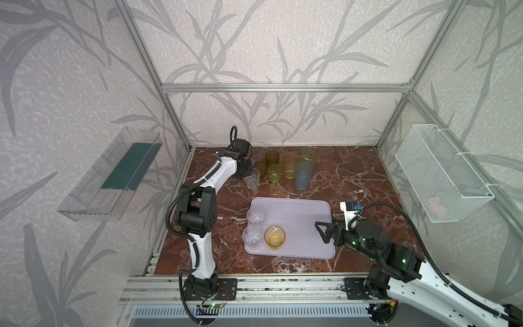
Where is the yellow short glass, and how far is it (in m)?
(275, 235), 0.869 m
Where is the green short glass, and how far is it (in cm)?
(275, 170), 107.2 cm
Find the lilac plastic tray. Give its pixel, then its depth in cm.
(298, 218), 96.7 cm
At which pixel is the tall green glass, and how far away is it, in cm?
(308, 152), 127.0 cm
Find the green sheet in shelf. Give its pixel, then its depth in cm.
(137, 160), 67.6 cm
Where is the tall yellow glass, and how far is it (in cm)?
(289, 159), 104.8 cm
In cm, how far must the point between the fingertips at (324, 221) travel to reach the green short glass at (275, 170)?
42.0
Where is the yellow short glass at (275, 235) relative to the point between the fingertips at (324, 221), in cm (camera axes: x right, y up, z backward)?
-18.1, -10.0, -13.3
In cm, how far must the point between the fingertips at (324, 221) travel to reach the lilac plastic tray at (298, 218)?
24.5
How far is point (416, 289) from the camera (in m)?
0.596
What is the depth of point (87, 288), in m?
0.609
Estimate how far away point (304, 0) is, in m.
0.733
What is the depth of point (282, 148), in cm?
123.0
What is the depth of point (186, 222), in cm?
53.3
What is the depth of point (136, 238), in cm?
82.8
